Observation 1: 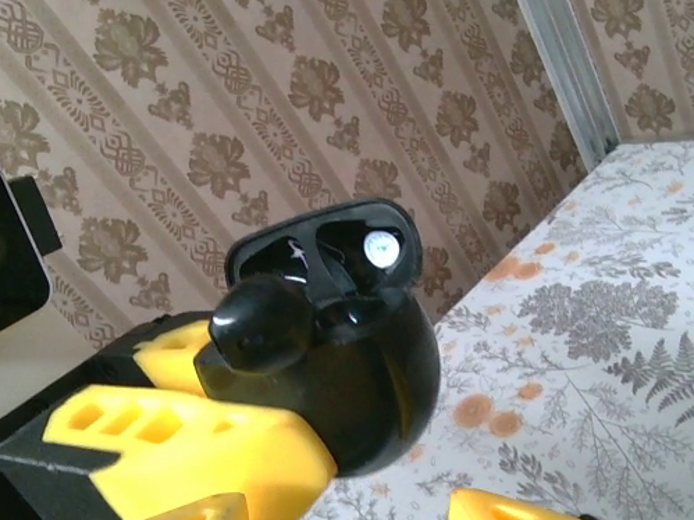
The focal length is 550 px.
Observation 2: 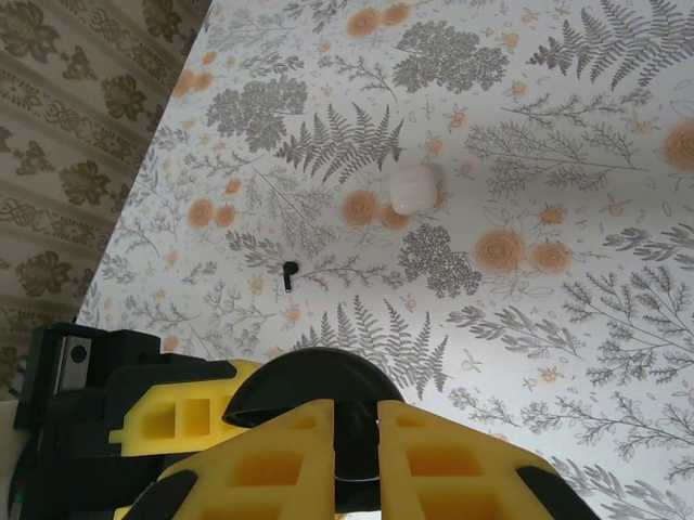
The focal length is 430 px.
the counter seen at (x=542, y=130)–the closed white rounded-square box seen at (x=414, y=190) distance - 12.9 cm
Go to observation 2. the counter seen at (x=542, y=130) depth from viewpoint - 38.9 cm
